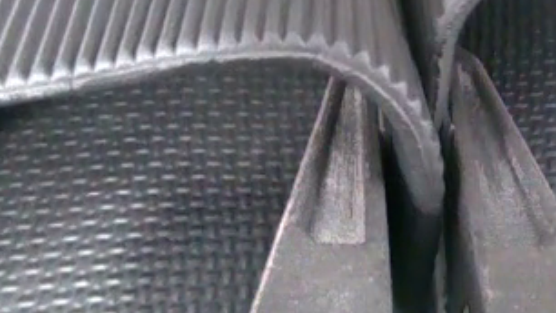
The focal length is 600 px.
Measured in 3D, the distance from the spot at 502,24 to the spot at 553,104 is 0.9 in.
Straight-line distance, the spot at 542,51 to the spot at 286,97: 2.5 in.
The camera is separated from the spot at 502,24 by 5.3 in.
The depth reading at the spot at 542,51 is 5.3 in.
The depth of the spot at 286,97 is 5.2 in.
